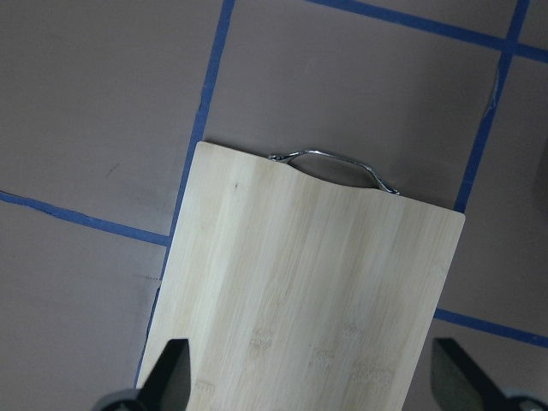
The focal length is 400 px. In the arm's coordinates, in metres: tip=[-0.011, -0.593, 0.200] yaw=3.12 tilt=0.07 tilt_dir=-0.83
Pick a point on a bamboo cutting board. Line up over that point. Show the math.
Bamboo cutting board: pixel (303, 282)
Going straight down, the gripper lands at: (302, 258)
Error right in the image ≈ 0.000 m
Error up in the image ≈ -0.022 m
Image right, in the arm's axes = (cos(yaw), sin(yaw)) = (cos(3.12), sin(3.12)) = (-1.000, 0.022)
Image up, in the arm's axes = (-sin(yaw), cos(yaw)) = (-0.022, -1.000)
Move = error right · image right + error up · image up = 0.000 · (-1.000, 0.022) + (-0.022) · (-0.022, -1.000) = (0.000, 0.022) m
Target = tip + move = (-0.011, -0.593) + (0.000, 0.022) = (-0.011, -0.571) m
Length of the move = √(0.000² + 0.022²) = 0.022 m
Lined up before moving (within 0.02 m)? 0.022 ≥ 0.02, so no
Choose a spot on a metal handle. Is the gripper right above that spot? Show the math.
Metal handle: pixel (276, 157)
Going straight down, the gripper lands at: (302, 258)
Error right in the image ≈ -0.021 m
Error up in the image ≈ 0.089 m
Image right, in the arm's axes = (cos(yaw), sin(yaw)) = (cos(3.12), sin(3.12)) = (-1.000, 0.022)
Image up, in the arm's axes = (-sin(yaw), cos(yaw)) = (-0.022, -1.000)
Move = error right · image right + error up · image up = -0.021 · (-1.000, 0.022) + 0.089 · (-0.022, -1.000) = (0.019, -0.089) m
Target = tip + move = (-0.011, -0.593) + (0.019, -0.089) = (0.008, -0.682) m
Length of the move = √(0.019² + (-0.089)²) = 0.091 m
Lined up (within 0.02 m)? 0.091 ≥ 0.02, so no
